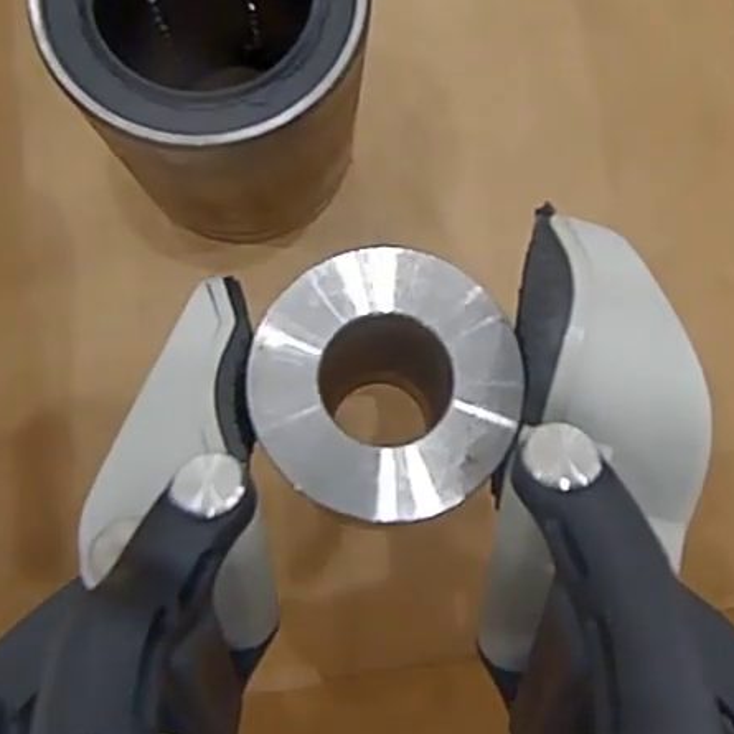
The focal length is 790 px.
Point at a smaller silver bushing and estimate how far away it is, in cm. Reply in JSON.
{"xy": [391, 294], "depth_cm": 11.4}
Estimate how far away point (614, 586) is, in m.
0.076
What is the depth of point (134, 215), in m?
0.179
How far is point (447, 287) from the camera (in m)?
0.115
